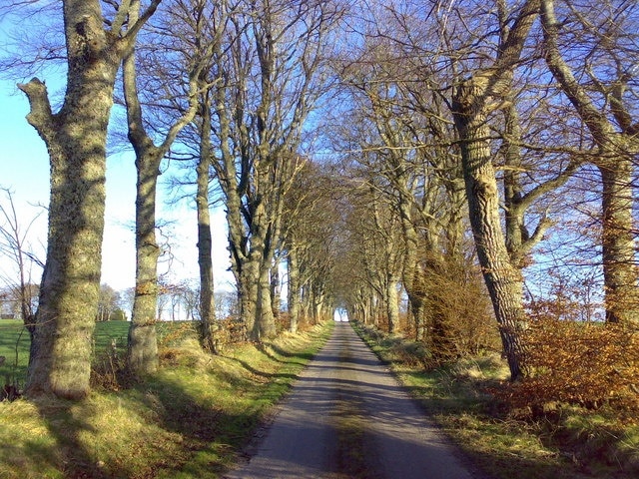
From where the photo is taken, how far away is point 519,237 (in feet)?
41.9

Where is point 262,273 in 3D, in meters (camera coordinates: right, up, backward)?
(-2.67, -1.60, -24.33)

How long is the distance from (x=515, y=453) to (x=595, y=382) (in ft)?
4.92

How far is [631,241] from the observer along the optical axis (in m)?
6.40

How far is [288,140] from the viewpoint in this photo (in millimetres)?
22016

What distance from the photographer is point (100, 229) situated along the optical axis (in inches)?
296

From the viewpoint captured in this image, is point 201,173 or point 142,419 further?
point 201,173

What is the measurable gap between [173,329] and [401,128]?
11627 mm

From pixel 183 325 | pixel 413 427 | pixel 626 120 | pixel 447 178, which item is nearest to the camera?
pixel 626 120

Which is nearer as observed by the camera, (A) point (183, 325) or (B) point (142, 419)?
(B) point (142, 419)

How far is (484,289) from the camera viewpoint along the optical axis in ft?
48.5

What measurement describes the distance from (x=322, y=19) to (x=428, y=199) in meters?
8.83

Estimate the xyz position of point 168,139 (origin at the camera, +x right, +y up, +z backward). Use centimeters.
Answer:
(-336, 223, -1161)

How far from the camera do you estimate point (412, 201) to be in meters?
18.5

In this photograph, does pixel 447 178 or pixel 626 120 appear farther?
pixel 447 178

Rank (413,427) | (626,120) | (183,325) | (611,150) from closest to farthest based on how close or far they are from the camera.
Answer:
(611,150) < (626,120) < (413,427) < (183,325)

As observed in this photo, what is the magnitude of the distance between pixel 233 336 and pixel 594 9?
14334 millimetres

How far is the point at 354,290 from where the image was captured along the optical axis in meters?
74.6

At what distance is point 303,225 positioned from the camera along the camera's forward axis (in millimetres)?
34000

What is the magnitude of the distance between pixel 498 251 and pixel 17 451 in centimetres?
806

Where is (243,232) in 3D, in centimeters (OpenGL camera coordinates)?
(-329, 32, -2255)

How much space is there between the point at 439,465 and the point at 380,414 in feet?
11.5

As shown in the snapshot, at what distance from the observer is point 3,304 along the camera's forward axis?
7.85 metres
